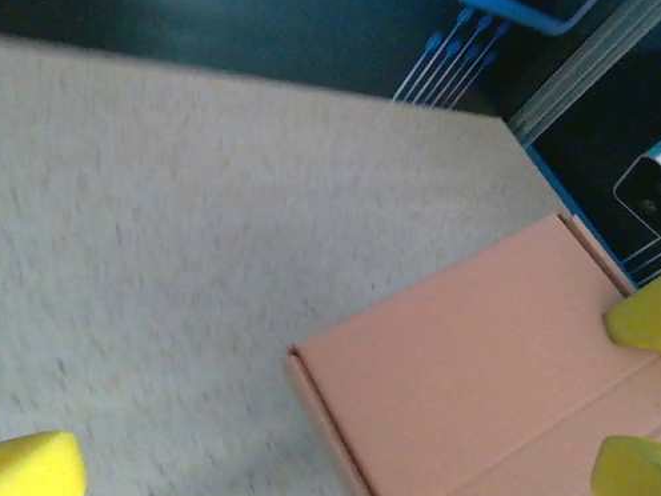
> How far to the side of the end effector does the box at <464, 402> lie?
Right by 2.0 inches
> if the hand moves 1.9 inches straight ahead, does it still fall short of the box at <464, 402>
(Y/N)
Y
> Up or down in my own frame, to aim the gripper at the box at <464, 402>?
Down
